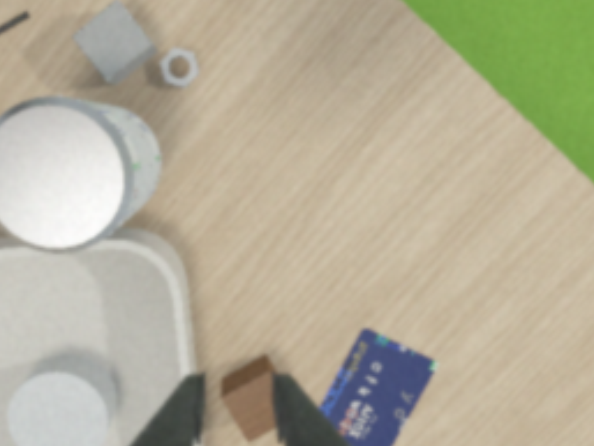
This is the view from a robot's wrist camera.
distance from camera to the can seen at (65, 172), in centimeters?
27.8
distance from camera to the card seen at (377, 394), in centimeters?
43.3
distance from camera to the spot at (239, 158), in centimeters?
40.5
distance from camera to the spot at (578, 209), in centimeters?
42.9
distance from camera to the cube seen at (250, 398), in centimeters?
39.2
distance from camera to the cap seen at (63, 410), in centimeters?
38.1
